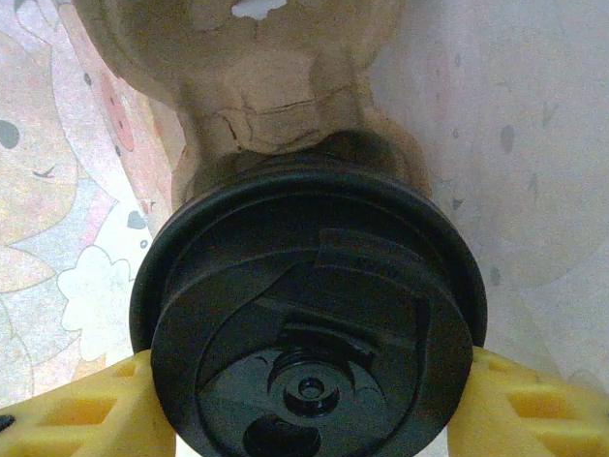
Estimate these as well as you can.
Point (445, 361) has a depth from the camera of 74 mm.
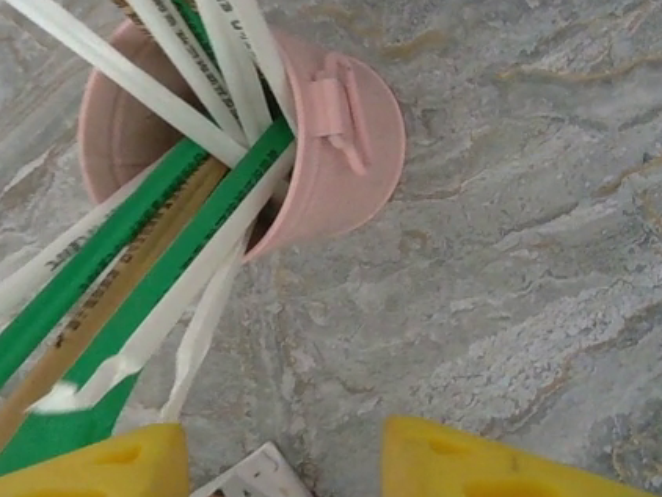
Point (449, 83) has a depth from the camera of 280 mm.
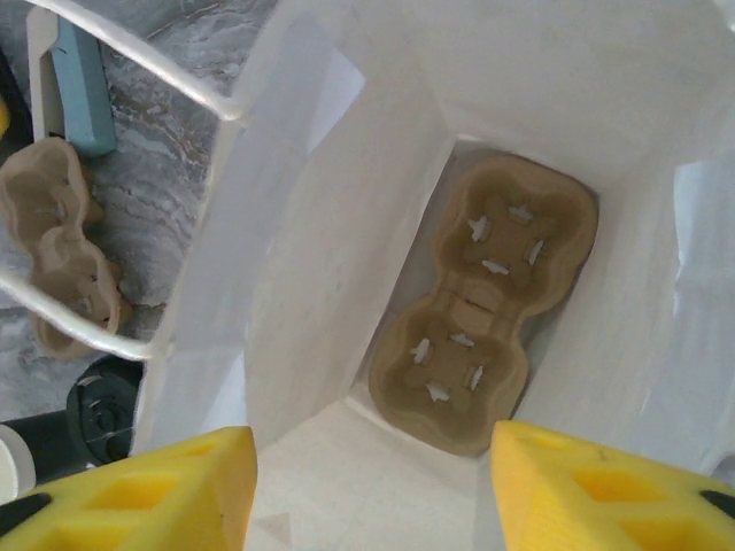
Point (396, 524) has a depth from the camera of 209 mm.
